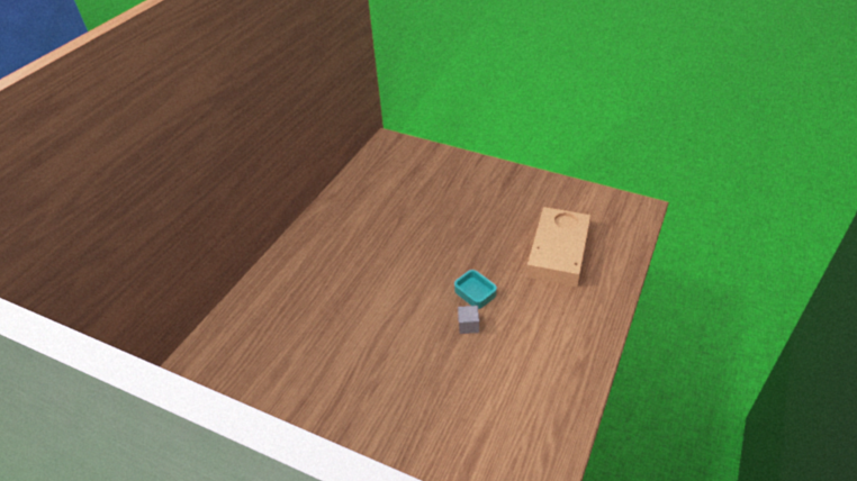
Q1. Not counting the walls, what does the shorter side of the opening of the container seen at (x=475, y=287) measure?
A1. 4.6 cm

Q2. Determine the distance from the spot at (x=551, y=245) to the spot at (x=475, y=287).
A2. 16.9 cm

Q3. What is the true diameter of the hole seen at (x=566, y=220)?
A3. 4.8 cm

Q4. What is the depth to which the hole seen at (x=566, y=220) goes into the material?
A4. 0.9 cm

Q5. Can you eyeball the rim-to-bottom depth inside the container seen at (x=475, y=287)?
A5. 1.7 cm

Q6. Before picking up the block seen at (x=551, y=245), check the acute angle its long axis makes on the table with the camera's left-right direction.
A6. 72°

